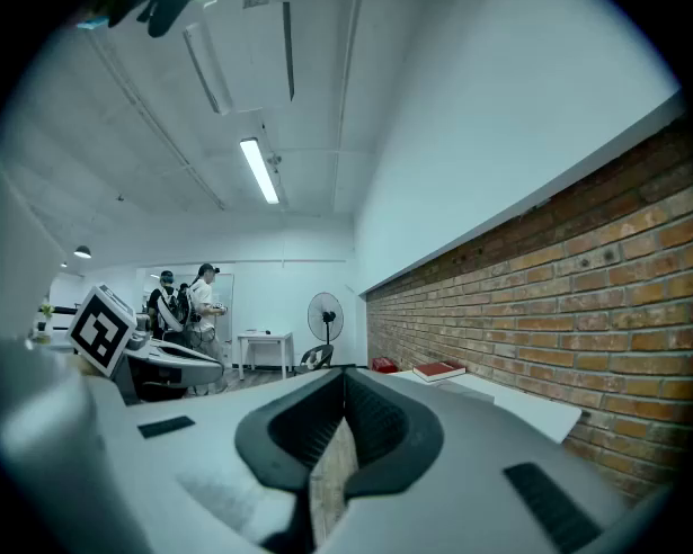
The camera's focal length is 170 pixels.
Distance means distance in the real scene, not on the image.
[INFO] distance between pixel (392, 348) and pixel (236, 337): 9.0 feet
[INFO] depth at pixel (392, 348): 5.6 feet
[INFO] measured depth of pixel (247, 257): 10.1 feet
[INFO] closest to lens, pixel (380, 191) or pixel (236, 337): pixel (380, 191)
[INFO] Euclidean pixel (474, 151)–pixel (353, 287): 8.9 feet
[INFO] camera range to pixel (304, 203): 10.2 feet
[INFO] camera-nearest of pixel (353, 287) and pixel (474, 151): pixel (474, 151)
